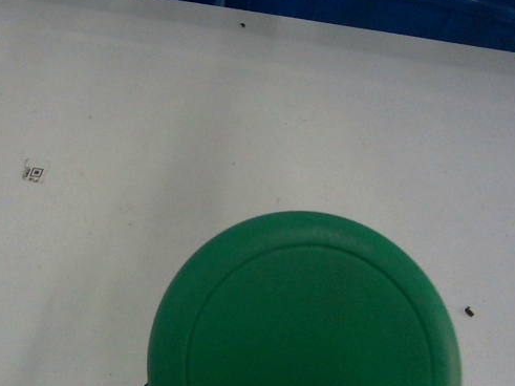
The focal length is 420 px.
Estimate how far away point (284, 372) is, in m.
0.060
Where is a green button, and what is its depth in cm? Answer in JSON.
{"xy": [303, 355], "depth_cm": 6.1}
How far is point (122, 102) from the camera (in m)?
0.327
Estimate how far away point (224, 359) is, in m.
0.061
